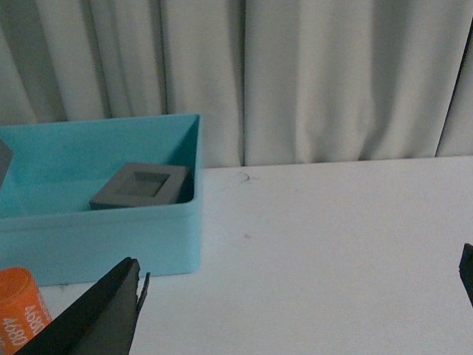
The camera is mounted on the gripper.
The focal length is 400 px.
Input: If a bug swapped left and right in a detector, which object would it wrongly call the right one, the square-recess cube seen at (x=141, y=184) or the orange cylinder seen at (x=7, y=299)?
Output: the orange cylinder
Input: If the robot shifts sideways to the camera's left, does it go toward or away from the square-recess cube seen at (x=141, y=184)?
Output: toward
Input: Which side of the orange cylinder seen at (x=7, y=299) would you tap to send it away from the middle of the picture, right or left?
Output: right
